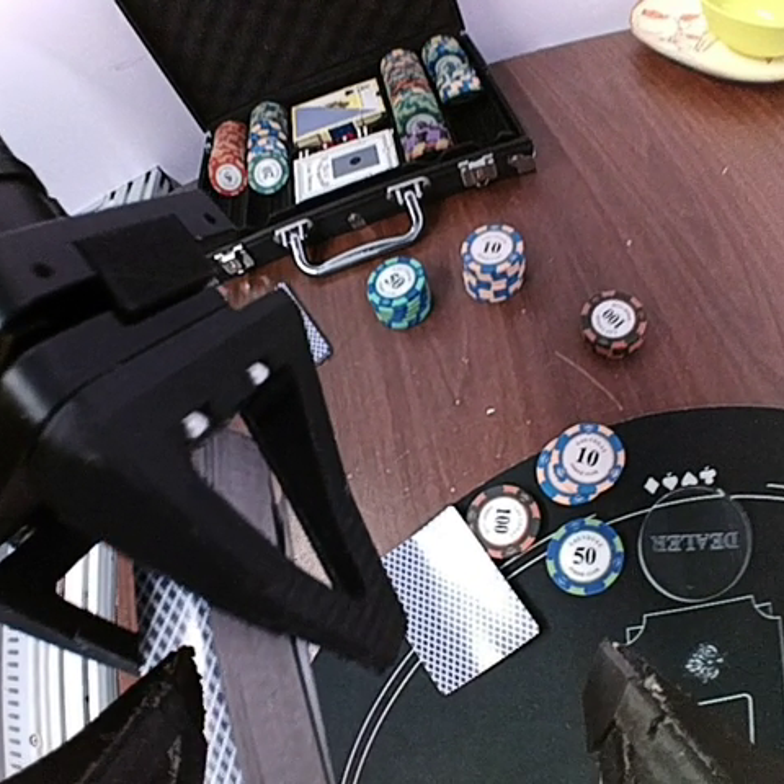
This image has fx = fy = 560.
How far in front of the end effector tip, along its axis, is the chip at column 583, row 554?
Answer: The chip at column 583, row 554 is 14.4 cm ahead.
Operator check: the chip at column 583, row 554 left or right of TCP?
Answer: Right.
